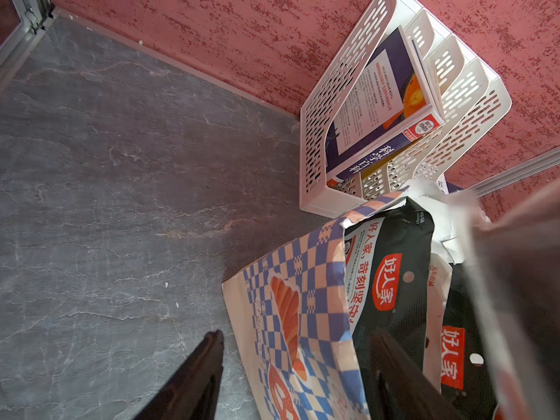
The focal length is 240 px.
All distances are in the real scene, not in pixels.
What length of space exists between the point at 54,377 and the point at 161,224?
17.7 cm

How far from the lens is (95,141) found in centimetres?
35.1

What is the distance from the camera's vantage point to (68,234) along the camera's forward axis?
0.301 m

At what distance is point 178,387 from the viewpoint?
2.58 inches

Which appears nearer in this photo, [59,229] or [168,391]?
[168,391]

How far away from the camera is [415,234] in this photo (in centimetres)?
19.8

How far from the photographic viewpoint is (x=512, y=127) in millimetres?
569

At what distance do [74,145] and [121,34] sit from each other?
244 millimetres

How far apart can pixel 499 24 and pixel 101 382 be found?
750mm

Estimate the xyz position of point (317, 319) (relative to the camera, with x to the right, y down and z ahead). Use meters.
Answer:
(0.022, 0.057, 0.130)

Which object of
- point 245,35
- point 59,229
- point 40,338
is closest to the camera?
point 40,338

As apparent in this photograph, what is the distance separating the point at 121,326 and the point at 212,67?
451 millimetres

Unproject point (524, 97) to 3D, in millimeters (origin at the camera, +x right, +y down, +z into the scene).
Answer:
(555, -238, 494)

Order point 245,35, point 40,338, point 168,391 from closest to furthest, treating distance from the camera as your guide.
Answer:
point 168,391 < point 40,338 < point 245,35

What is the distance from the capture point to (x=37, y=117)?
0.333 meters

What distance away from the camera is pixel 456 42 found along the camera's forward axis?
38.7 cm

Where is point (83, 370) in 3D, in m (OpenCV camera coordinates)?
(-0.205, 0.158, 0.265)

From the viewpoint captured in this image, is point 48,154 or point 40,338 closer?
point 40,338

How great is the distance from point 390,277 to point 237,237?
0.831 ft

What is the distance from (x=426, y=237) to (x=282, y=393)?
16.6cm

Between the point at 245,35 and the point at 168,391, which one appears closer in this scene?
the point at 168,391

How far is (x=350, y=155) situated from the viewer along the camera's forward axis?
39.3cm

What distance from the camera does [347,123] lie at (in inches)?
16.44
